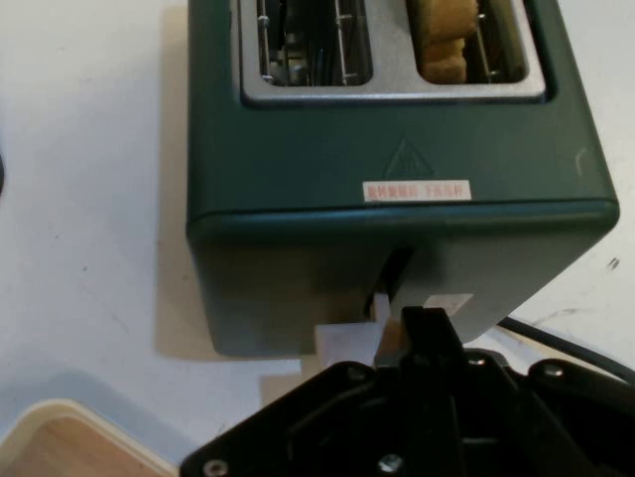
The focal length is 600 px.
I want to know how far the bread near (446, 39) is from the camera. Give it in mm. Around 184 mm
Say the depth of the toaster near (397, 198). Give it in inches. Around 6.6 in
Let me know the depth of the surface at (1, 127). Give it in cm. Around 34.8 cm
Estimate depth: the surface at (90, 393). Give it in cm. Around 29.5 cm
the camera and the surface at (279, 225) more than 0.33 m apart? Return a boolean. False
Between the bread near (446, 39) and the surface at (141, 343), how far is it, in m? Around 0.211 m
